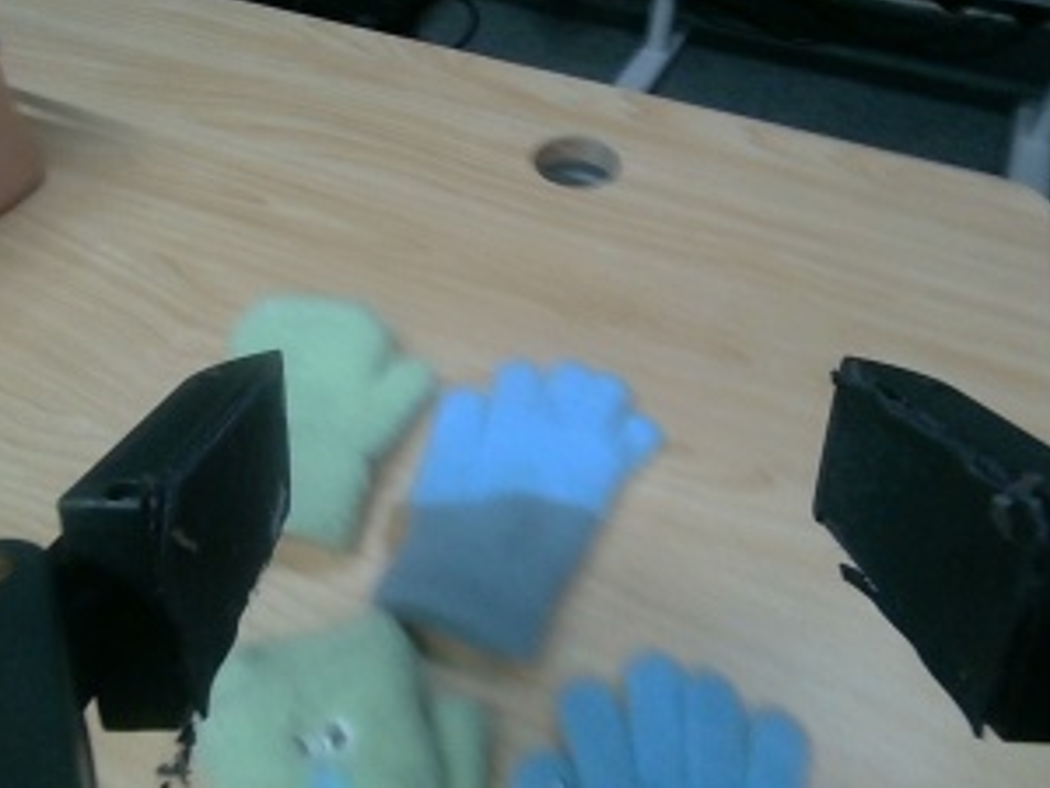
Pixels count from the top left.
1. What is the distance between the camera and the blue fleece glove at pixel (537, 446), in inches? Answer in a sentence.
The blue fleece glove at pixel (537, 446) lies at roughly 11.6 inches from the camera.
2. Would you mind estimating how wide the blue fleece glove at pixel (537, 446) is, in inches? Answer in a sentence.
Edge to edge, the blue fleece glove at pixel (537, 446) spans 2.8 inches.
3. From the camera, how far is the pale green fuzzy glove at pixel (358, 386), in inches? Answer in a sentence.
The distance between the lens and the pale green fuzzy glove at pixel (358, 386) is 12.0 inches.
